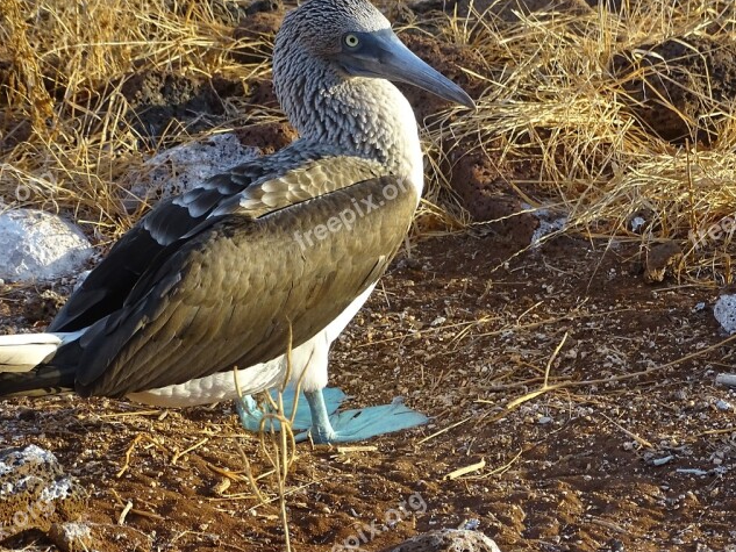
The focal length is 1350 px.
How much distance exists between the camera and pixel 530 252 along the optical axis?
611cm

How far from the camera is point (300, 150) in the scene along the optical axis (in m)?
5.11

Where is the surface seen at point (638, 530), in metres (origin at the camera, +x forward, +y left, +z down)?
(3.92, -0.79, 0.74)

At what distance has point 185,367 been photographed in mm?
4518

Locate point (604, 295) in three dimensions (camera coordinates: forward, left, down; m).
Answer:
(5.71, -1.00, 0.08)

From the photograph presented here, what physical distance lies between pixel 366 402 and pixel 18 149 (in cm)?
257

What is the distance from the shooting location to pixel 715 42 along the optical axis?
6640 millimetres

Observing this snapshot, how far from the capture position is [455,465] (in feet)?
14.9

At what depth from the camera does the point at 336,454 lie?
188 inches

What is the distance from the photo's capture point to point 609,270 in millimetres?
5843

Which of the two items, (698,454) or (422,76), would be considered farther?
(422,76)

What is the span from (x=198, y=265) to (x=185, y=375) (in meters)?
0.38

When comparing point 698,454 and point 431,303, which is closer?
point 698,454

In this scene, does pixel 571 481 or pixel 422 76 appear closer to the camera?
pixel 571 481

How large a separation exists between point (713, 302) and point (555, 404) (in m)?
0.98

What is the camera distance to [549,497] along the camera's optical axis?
4175 millimetres

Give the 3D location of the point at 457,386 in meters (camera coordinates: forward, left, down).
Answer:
(5.24, -0.35, 0.43)

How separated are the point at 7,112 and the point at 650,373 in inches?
150

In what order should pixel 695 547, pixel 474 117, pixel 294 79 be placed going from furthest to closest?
pixel 474 117
pixel 294 79
pixel 695 547

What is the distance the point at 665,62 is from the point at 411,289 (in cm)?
174

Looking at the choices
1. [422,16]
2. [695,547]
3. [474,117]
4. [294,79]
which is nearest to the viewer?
[695,547]

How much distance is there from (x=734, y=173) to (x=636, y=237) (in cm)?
55

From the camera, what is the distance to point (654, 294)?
18.5 feet
